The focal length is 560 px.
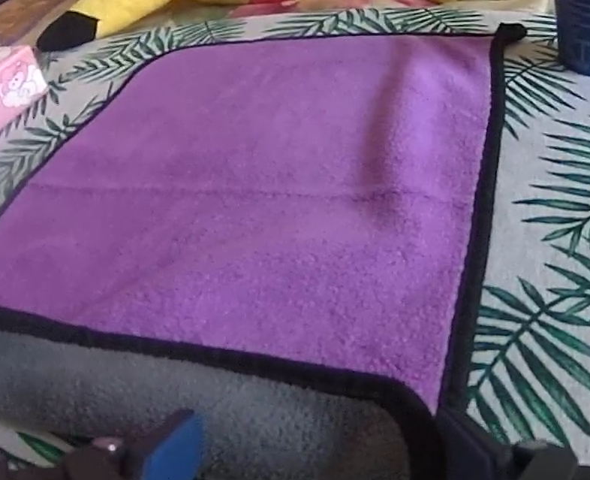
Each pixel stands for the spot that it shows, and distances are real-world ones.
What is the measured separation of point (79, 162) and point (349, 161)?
17.6 cm

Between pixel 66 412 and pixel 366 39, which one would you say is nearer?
pixel 66 412

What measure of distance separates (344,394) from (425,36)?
11.34 inches

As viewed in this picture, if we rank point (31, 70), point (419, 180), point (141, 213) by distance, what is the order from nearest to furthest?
1. point (419, 180)
2. point (141, 213)
3. point (31, 70)

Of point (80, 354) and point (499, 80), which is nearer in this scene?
point (80, 354)

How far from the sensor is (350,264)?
0.22 metres

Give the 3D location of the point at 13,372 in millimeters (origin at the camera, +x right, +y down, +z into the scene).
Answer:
(-115, 51, 201)

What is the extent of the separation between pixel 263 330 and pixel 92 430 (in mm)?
74

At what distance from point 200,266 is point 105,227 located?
2.98 inches

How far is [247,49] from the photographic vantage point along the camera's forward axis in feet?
1.35

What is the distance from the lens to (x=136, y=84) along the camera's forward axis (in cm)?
40.6

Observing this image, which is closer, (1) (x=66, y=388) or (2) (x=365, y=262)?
(1) (x=66, y=388)

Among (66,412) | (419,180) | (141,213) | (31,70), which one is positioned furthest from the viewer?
(31,70)

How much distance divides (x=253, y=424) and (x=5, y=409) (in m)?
0.11

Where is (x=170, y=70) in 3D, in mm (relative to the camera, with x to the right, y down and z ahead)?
(-97, -132, 411)

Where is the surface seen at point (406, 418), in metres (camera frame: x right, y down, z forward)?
(0.032, 0.050, 0.150)

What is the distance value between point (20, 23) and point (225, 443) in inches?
29.70

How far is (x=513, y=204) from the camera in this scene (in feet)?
0.77

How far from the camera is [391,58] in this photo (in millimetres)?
349

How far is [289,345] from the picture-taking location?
0.656 ft

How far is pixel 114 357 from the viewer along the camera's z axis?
0.20 meters

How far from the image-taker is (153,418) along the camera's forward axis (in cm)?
17.2

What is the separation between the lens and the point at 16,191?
1.086 feet
